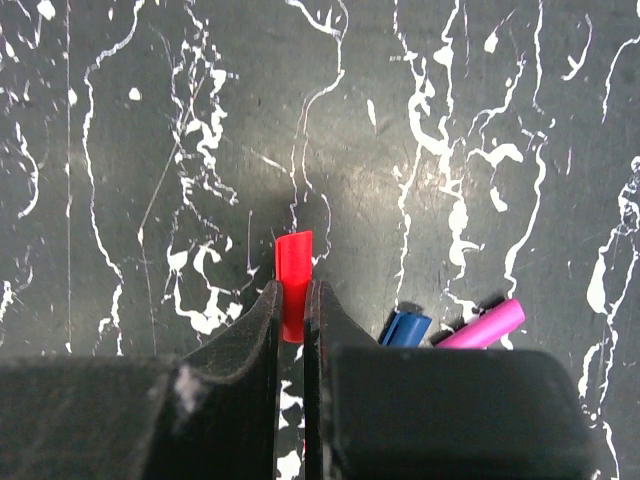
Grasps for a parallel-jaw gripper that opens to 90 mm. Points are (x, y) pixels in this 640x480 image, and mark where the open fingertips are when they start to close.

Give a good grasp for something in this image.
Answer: [[393, 366], [425, 283]]

